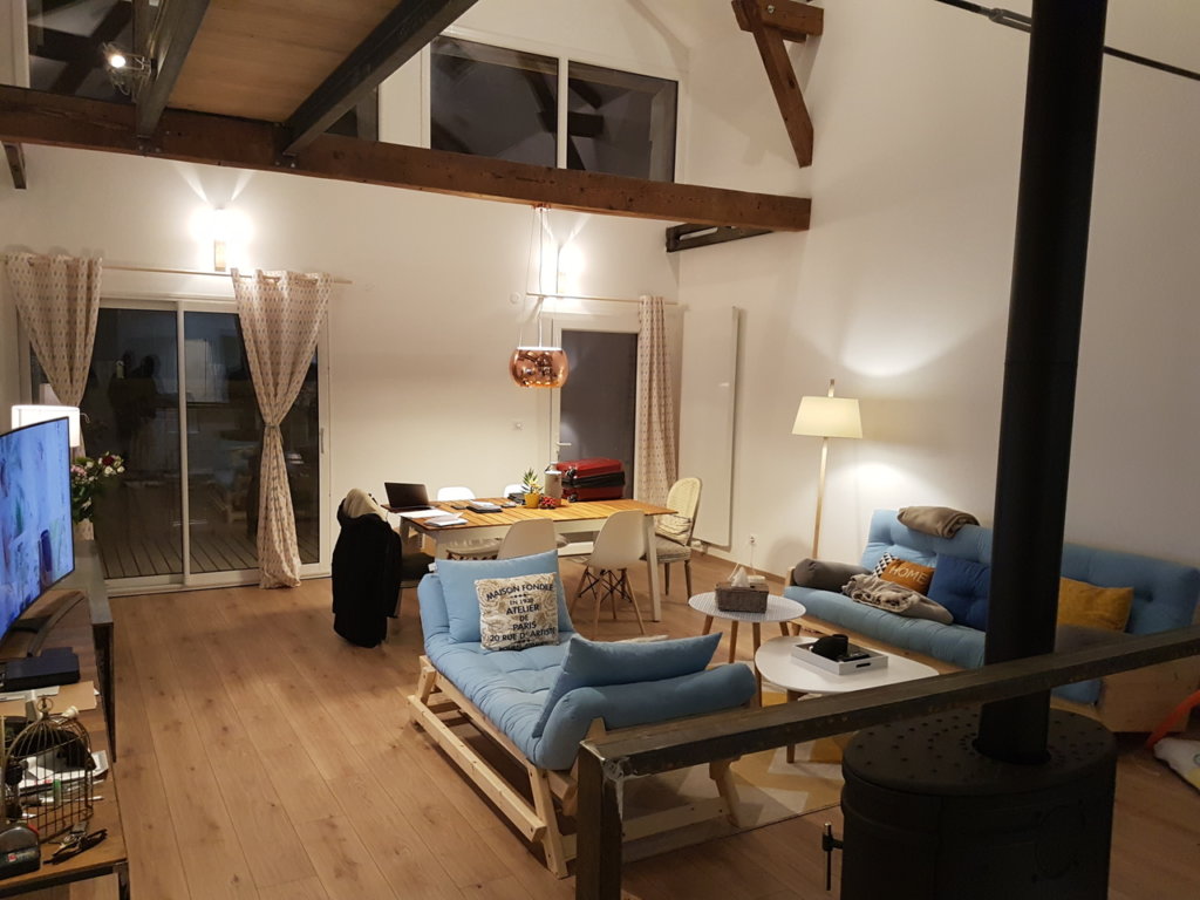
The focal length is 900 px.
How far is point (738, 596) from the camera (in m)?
4.623
